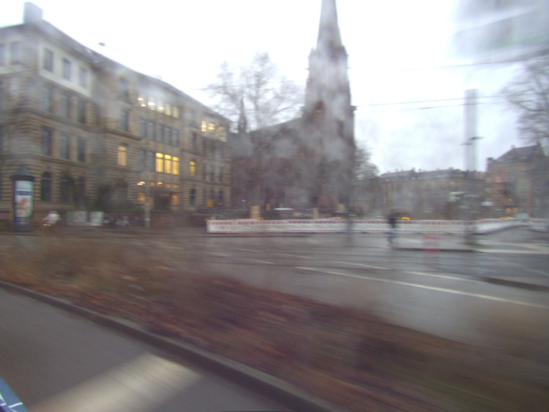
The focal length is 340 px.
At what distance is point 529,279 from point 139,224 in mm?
31581

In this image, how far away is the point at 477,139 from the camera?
16213 millimetres

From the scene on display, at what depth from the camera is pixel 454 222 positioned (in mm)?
27666

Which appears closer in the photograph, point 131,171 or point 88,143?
point 131,171

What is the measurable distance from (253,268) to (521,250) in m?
18.1

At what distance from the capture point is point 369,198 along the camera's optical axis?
7737cm

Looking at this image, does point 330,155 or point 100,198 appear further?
point 330,155

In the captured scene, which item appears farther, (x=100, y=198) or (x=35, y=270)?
(x=100, y=198)

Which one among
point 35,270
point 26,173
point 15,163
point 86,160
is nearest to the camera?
point 35,270

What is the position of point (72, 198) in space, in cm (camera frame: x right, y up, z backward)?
(-2152, 71, -3551)

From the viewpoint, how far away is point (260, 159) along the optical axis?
1650 inches

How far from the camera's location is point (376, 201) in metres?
77.0

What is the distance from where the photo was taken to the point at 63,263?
8.30m

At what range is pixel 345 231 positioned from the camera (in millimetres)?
28580

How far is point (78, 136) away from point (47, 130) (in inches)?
158

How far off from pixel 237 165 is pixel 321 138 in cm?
1099

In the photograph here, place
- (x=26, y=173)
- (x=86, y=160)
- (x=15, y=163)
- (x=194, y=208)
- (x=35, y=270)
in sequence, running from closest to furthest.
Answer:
(x=35, y=270) → (x=26, y=173) → (x=15, y=163) → (x=86, y=160) → (x=194, y=208)

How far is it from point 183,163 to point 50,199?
72.2ft

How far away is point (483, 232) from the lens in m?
27.0

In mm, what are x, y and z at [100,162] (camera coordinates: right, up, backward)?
(-17800, 4304, -34082)

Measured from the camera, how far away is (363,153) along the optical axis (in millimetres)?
52002

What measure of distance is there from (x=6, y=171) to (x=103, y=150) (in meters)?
10.5

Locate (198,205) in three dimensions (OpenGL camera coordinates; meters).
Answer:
(-13.04, 0.09, -58.07)
